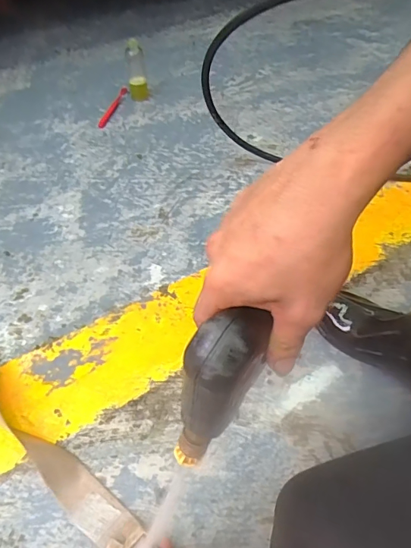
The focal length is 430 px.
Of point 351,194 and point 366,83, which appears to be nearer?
point 351,194

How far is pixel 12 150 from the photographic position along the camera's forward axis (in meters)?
0.977

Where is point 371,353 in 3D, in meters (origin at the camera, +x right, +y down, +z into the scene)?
(0.245, 0.117, 0.633)

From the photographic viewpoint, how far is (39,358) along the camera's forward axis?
653 millimetres

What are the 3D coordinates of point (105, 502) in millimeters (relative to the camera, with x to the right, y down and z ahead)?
(-123, 281, 527)

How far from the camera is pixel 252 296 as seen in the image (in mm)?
248

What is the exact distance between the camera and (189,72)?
3.915 ft

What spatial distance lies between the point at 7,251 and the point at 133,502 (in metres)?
0.500

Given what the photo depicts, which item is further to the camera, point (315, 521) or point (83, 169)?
point (83, 169)

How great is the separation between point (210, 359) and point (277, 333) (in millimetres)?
51

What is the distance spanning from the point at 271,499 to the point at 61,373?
34.0 centimetres

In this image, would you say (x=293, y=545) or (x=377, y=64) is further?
(x=377, y=64)

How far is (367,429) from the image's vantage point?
591 mm

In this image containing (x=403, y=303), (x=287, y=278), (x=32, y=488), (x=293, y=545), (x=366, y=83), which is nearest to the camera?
(x=287, y=278)

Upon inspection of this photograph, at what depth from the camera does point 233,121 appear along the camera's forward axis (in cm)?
106.3

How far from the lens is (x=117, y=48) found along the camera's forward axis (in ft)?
4.183

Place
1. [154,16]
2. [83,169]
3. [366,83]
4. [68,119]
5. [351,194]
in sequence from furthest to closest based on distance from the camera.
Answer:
[154,16] > [366,83] > [68,119] > [83,169] > [351,194]

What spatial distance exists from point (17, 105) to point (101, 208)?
1.509 feet

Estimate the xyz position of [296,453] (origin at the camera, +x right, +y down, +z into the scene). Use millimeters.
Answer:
(121, 238, 569)

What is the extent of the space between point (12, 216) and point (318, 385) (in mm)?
652

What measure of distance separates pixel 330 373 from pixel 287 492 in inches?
11.75

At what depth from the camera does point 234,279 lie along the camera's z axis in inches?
9.74

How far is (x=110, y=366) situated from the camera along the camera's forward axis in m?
0.646
